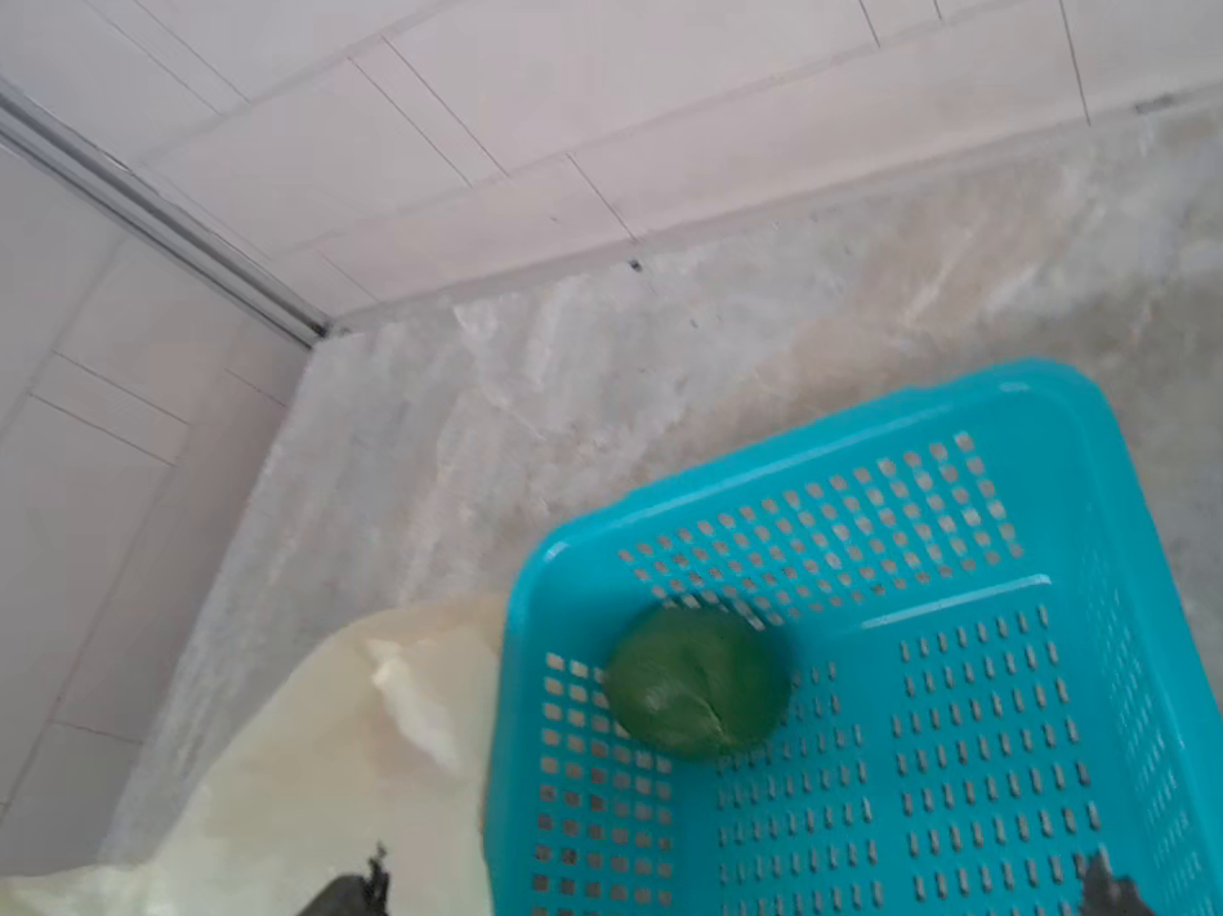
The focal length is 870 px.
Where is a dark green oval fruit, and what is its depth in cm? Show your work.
Position in the image: (693, 677)
Edge pixels: (620, 644), (777, 723)
Size in the image = √((777 − 620)² + (723 − 644)²) = 176 px
True size ≈ 7.6 cm
Distance from the camera = focal length × true size ÷ size in the image = 870 × 7.6 ÷ 176 = 37.6 cm
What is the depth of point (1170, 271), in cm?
42.4
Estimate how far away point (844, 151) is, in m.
0.544
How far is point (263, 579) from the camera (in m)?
0.697
